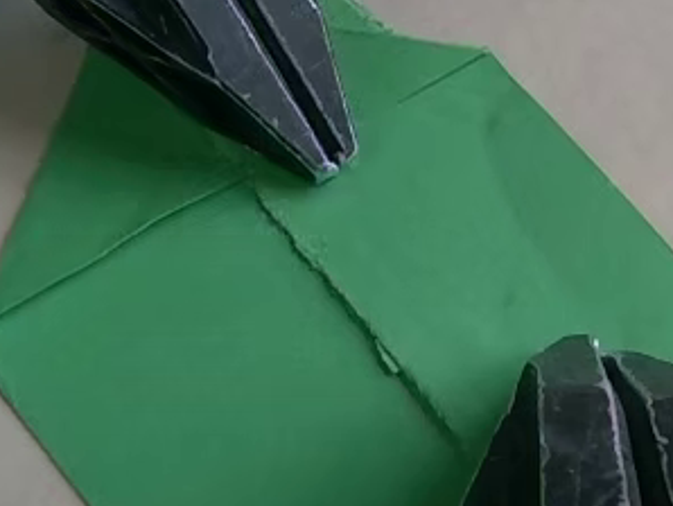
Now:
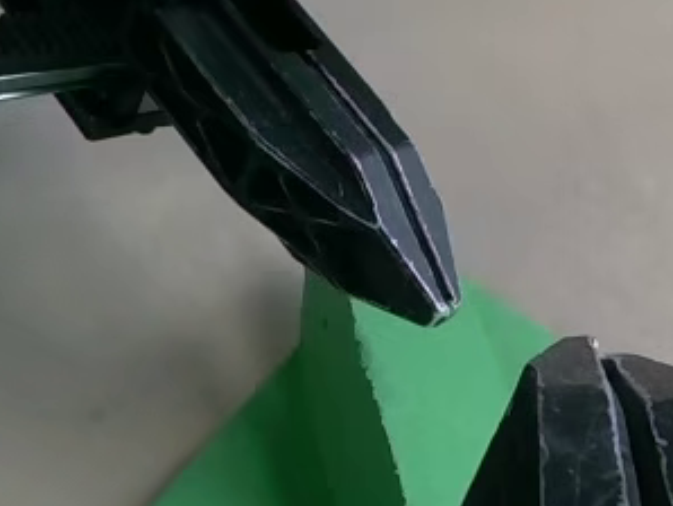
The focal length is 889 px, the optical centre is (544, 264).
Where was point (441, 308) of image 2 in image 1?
moved
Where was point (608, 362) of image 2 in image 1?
on the gripper
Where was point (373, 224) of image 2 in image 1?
moved
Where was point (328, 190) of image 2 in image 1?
moved
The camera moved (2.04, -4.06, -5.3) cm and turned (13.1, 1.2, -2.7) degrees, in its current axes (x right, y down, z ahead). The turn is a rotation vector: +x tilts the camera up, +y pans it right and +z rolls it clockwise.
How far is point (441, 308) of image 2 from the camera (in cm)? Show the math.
In image 1: it moved, so can't triangulate
Estimated depth: about 14.6 cm
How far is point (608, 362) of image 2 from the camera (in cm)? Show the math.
In image 1: it moves with the camera, so can't triangulate
Estimated depth: about 8.9 cm
